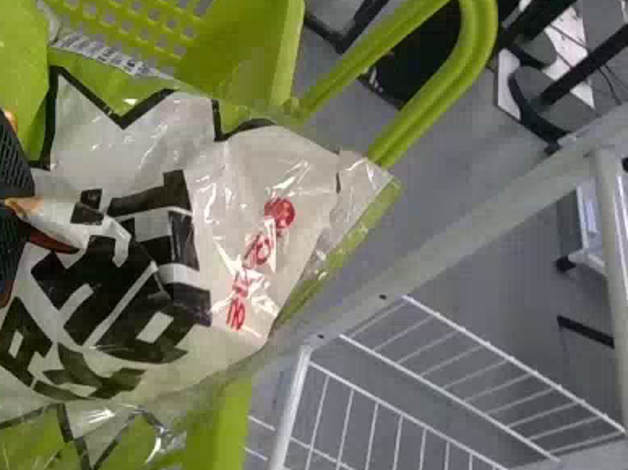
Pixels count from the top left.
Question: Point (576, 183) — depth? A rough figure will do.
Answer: ~33 centimeters

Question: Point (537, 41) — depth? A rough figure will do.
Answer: ~261 centimeters

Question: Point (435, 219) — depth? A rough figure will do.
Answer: ~179 centimeters

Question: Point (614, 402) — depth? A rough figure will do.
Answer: ~185 centimeters

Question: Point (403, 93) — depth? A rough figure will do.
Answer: ~190 centimeters

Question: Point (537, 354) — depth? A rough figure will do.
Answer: ~177 centimeters

